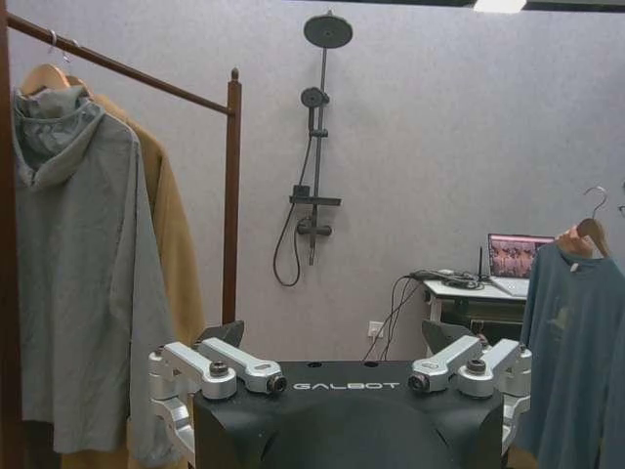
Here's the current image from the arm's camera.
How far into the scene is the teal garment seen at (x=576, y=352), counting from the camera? About 40.7 in.
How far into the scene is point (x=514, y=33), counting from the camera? About 80.8 in.
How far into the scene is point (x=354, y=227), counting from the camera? About 86.1 in.
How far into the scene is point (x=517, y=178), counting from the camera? About 83.9 in.
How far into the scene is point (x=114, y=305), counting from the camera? About 28.0 in.
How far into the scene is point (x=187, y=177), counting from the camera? About 86.1 in.
